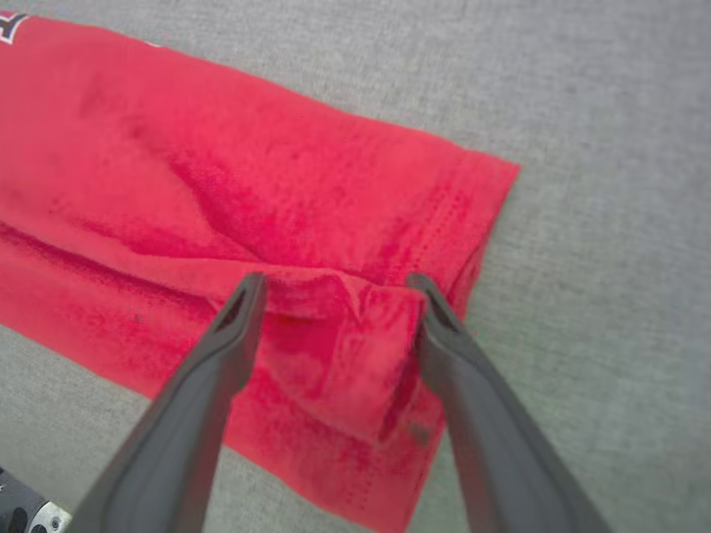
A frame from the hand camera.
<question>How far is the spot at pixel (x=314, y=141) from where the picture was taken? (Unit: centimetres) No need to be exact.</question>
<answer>Depth: 13 centimetres.</answer>
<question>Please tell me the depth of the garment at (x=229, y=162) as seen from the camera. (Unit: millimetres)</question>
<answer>136 millimetres from the camera.</answer>
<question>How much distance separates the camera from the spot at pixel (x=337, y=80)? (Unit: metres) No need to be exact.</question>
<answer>Roughly 0.14 metres.</answer>
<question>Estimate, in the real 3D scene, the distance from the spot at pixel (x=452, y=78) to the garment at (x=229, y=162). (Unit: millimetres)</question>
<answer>Around 90 millimetres, point to point.</answer>
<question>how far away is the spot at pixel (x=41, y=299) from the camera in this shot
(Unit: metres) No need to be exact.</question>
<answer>The camera is 0.15 metres from the spot at pixel (x=41, y=299).</answer>
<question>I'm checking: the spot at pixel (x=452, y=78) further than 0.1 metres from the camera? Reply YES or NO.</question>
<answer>YES</answer>
